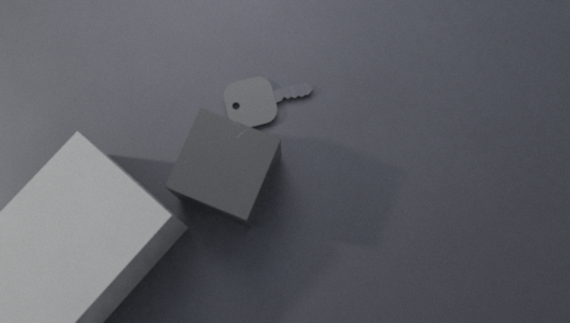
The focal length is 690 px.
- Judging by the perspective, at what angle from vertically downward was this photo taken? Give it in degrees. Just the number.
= 11
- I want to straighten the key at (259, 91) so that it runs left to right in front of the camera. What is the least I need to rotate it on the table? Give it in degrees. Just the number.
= 14
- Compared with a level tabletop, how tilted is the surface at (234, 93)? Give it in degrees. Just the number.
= 0
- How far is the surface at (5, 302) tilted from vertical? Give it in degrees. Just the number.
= 90
